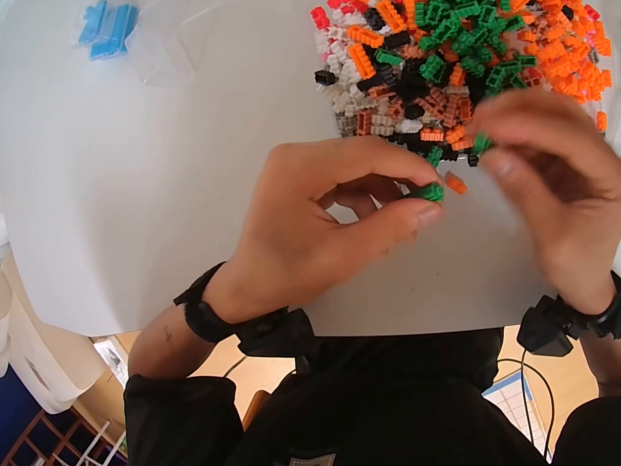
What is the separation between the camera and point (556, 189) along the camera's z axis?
0.142 metres

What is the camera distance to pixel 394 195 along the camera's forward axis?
171 mm

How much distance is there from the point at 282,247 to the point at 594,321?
211 mm

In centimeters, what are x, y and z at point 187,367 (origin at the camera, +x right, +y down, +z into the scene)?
(-12.3, 12.6, 26.7)

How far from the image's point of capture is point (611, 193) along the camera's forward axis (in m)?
0.094

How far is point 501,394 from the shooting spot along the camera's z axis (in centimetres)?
103.3

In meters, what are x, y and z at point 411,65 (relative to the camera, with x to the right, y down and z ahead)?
(0.054, -0.096, 0.154)

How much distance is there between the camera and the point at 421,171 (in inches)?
5.59

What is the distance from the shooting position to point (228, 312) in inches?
7.11

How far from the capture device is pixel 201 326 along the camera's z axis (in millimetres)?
195

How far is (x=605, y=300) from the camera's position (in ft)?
0.414

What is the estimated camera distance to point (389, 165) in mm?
139

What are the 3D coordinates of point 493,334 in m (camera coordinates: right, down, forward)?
(0.240, 0.138, 0.351)
